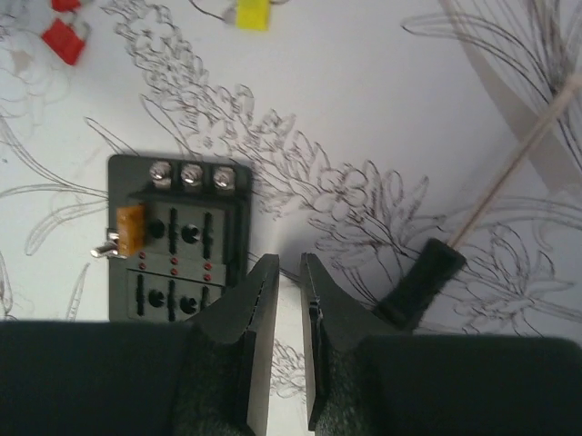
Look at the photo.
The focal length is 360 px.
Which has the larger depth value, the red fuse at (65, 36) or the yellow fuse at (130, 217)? The red fuse
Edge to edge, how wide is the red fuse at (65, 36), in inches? Approx. 0.7 in
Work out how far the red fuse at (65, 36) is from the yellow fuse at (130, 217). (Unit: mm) Approx. 96 mm
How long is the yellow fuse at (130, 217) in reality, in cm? Approx. 1.9 cm
